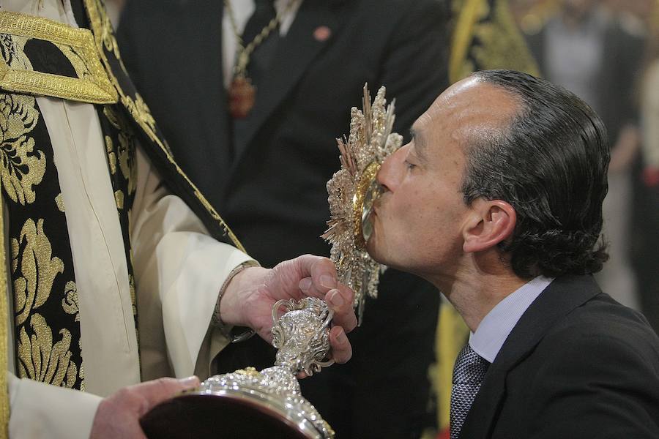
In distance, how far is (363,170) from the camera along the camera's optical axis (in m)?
2.05

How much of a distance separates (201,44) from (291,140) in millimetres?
431

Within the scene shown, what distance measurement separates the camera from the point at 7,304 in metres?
1.71

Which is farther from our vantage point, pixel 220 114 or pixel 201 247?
pixel 220 114

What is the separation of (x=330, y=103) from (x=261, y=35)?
1.14ft

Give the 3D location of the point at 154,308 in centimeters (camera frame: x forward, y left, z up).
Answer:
(209, 42, -21)

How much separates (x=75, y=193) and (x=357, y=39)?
3.65 ft

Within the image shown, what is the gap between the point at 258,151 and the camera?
264 cm

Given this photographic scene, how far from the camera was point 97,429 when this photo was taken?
1.53 meters

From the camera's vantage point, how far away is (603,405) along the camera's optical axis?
1550 mm

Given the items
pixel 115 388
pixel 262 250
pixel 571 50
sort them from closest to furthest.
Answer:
1. pixel 115 388
2. pixel 262 250
3. pixel 571 50

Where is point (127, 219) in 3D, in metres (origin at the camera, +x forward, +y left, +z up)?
(2.00, 0.46, 0.00)

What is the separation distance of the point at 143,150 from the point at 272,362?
0.61 m

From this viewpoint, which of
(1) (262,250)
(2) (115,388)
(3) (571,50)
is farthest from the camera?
(3) (571,50)

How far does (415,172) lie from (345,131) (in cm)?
64

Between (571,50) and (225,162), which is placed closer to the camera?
(225,162)

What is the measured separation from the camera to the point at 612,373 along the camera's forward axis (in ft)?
5.26

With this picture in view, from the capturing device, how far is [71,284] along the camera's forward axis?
1.82 meters

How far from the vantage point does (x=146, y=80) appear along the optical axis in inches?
108

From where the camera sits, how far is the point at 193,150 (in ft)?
8.70

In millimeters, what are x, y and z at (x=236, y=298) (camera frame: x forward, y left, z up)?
(2025, 215, -183)

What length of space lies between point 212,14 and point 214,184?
1.85 feet
